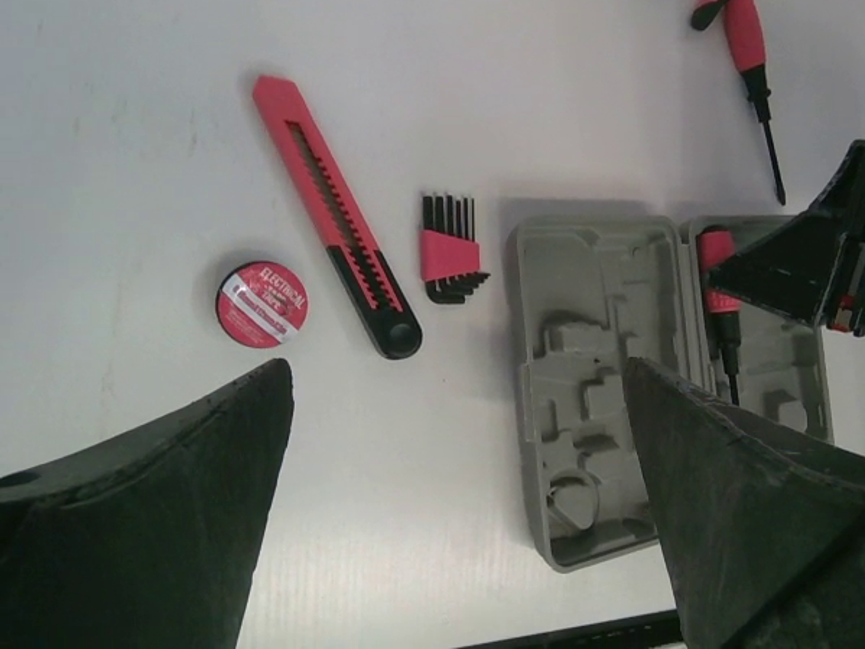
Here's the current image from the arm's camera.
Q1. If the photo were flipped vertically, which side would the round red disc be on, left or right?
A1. left

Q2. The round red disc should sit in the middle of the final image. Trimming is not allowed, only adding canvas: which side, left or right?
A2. left

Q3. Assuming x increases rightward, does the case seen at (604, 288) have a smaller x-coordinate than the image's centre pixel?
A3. no

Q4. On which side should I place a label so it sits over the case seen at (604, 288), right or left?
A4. right

